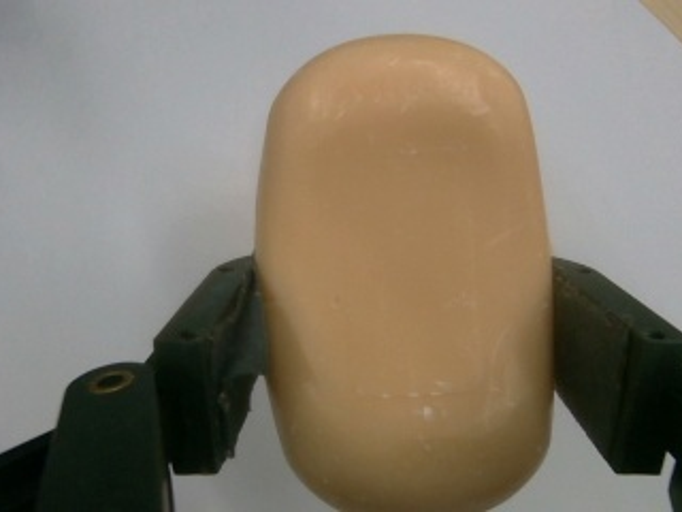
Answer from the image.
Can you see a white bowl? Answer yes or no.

no

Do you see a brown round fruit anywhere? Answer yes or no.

no

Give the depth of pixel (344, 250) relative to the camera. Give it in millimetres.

81 millimetres

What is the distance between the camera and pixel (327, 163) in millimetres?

81 millimetres

